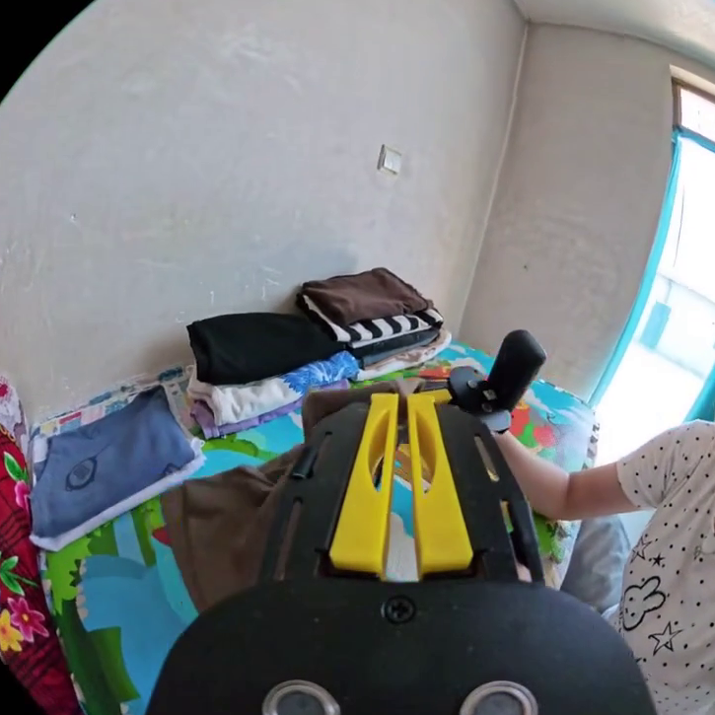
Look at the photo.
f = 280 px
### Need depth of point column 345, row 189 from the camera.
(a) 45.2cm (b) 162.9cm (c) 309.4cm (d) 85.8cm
d

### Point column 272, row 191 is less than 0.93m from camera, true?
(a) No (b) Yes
b

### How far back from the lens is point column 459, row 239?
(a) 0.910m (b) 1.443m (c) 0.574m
b

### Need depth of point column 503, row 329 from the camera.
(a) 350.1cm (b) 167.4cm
b

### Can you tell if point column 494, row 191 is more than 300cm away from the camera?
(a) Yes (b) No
b

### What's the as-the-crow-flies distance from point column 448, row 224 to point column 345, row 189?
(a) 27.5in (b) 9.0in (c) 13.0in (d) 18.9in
a

